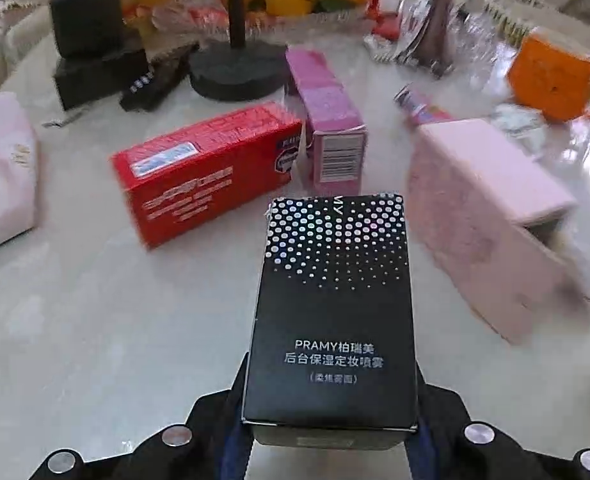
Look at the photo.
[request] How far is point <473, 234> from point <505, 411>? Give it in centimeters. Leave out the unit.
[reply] 8.3
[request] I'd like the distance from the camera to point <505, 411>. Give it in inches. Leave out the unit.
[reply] 5.7
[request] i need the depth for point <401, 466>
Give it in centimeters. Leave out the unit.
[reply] 13.2
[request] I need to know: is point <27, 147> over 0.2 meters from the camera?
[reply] Yes
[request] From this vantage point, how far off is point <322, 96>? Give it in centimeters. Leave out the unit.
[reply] 21.5
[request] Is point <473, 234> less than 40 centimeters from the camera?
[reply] Yes
